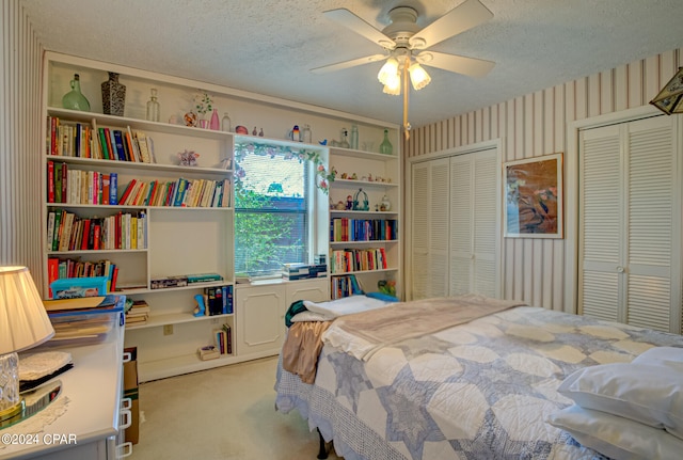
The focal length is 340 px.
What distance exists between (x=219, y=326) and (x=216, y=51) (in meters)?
2.40

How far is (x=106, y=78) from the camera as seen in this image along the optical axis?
2.81 meters

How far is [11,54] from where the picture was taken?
5.65 ft

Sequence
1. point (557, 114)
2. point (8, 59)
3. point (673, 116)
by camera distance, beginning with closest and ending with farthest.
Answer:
point (8, 59)
point (673, 116)
point (557, 114)

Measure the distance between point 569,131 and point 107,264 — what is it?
4.00 meters

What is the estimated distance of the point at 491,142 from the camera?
357 cm

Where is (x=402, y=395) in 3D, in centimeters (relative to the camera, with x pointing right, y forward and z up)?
(24, 133, -65)

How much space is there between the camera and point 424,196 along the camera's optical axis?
437 centimetres

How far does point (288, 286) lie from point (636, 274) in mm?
2959

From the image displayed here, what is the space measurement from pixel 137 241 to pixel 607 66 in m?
3.98

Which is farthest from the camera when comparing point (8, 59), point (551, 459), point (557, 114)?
point (557, 114)

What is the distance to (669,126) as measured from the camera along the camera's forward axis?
8.08 feet

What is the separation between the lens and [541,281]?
3.19 metres

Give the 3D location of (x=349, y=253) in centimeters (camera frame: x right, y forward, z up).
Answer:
(9, 389, -27)

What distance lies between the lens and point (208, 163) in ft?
10.7

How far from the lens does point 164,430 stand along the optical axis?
84.4 inches

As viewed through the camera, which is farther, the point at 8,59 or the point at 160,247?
the point at 160,247

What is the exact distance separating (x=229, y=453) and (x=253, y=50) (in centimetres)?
262

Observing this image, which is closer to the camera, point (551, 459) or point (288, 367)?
point (551, 459)

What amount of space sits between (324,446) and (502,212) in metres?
2.75

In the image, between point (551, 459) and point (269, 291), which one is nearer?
point (551, 459)

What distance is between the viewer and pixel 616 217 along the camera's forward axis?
2.74 meters

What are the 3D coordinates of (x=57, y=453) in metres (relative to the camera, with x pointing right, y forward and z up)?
(-0.66, 0.79, -0.52)
